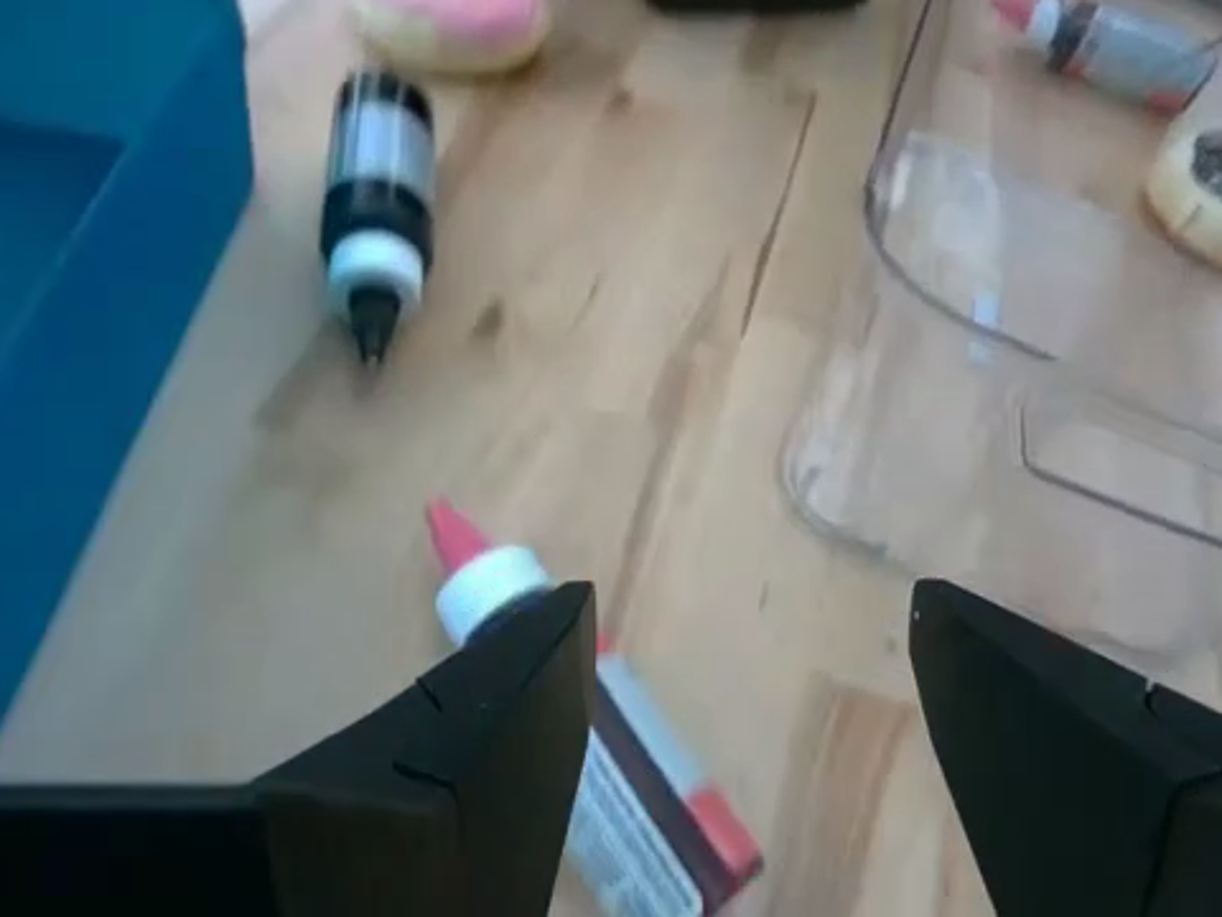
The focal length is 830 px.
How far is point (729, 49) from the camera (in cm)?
40.3
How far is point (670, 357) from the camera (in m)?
0.288
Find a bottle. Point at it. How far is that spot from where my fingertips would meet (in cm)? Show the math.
Where the fingertips would meet: at (760, 610), depth ~ 11.0 cm
Bottle: at (380, 154), depth ~ 26.5 cm
Forward = object depth - fingertip depth = 26.5 - 11.0 = 15.5 cm
Right of the fingertips ~ -10.8 cm
Down from the fingertips ~ -12.0 cm
Distance = sqrt(forward**2 + right**2 + down**2) = sqrt(15.5**2 + (-10.8)**2 + (-12.0)**2) = 22.4 cm
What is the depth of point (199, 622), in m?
0.209
